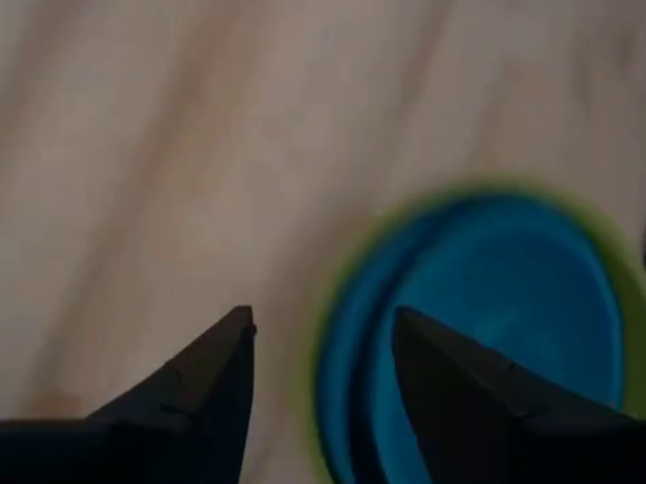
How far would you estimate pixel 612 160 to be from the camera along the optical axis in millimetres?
340

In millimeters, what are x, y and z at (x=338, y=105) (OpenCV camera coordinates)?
(9, -85, 280)

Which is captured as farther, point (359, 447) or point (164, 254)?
point (164, 254)

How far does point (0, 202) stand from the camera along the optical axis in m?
0.22

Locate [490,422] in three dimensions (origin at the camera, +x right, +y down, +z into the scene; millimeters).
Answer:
(23, 25, 64)

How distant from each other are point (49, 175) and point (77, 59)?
67 mm

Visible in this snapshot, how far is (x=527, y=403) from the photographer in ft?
0.20

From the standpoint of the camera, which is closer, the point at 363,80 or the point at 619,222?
the point at 363,80

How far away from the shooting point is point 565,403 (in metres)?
0.06

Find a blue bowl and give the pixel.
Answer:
(492, 326)

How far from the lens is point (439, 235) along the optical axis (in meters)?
0.21

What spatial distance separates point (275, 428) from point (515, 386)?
0.22 meters

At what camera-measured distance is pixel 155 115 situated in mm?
248

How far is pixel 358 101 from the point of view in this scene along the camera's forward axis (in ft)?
0.93

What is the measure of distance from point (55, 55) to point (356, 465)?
10.18 inches

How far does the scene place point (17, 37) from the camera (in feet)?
0.75

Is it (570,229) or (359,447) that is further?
(570,229)

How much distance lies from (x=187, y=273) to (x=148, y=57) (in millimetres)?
126
